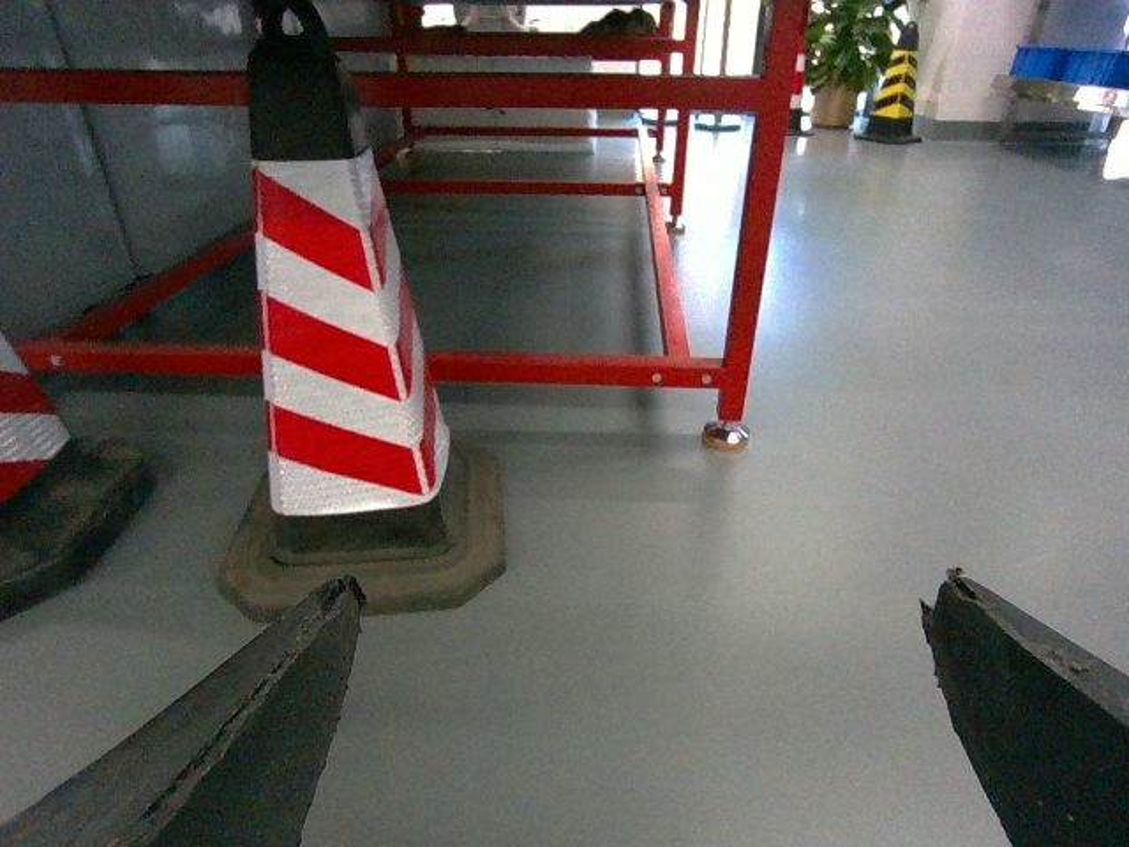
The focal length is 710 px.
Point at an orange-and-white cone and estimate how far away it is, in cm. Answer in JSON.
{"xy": [358, 433], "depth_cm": 82.5}
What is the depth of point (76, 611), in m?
0.865
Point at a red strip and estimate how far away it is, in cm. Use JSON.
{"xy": [300, 339], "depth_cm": 77.3}
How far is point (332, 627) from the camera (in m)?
0.093
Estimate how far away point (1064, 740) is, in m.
0.074
